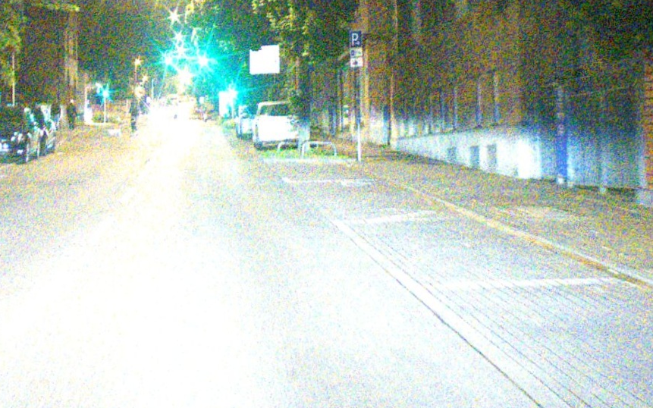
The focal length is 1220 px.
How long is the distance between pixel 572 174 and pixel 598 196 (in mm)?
2530

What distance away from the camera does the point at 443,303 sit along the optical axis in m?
9.71

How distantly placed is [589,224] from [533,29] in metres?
8.93

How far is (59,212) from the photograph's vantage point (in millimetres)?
17068

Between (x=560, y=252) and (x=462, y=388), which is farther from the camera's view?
(x=560, y=252)

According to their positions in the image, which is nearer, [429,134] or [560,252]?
[560,252]

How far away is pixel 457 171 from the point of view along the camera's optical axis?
982 inches

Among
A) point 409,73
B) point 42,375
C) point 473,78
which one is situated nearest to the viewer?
point 42,375

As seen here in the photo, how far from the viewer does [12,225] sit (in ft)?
49.7

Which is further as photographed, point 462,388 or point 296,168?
point 296,168

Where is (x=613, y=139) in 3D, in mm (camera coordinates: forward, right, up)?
(19101, 4365, 948)

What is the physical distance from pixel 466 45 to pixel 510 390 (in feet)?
70.4

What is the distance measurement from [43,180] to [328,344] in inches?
657

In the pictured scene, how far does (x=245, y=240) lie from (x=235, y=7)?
4693 centimetres

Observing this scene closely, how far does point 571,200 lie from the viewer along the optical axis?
59.0ft

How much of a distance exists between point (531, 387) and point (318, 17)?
2492cm

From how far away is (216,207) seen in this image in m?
17.9

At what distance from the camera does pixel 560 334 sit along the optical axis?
8513mm

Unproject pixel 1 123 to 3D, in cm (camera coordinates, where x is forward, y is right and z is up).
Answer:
(3158, -852, 198)

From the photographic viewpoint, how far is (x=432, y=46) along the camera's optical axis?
103ft

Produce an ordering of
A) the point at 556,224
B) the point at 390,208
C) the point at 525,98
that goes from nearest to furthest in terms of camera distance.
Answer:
1. the point at 556,224
2. the point at 390,208
3. the point at 525,98

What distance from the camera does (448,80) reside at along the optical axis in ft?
97.4

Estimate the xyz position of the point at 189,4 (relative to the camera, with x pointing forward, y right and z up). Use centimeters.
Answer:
(6107, -687, 960)
